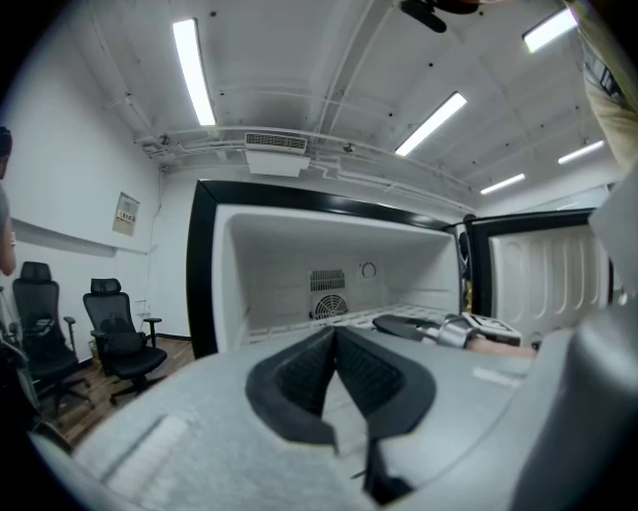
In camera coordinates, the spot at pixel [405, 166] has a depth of two hundred ninety-five centimetres.
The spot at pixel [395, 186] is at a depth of two hundred seventy-five centimetres.
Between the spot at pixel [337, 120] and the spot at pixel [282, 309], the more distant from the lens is the spot at pixel [337, 120].
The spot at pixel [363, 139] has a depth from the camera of two hundred forty-seven centimetres.
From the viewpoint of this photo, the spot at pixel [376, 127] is two hundred sixteen centimetres away.
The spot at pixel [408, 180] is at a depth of two hundred ninety-six centimetres.
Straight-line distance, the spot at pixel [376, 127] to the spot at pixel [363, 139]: thirty-five centimetres.
